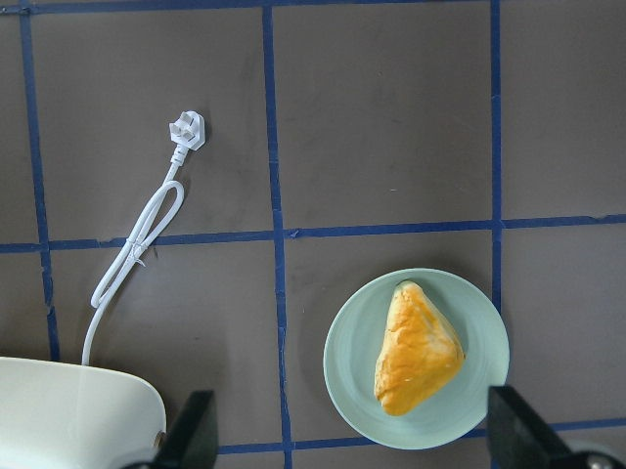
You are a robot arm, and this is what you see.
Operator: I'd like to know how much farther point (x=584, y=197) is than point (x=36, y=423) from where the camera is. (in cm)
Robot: 12.8cm
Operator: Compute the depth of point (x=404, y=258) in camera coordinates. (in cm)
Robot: 48.9cm
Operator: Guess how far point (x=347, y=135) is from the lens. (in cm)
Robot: 47.3cm
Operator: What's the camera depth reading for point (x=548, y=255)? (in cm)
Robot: 49.5cm
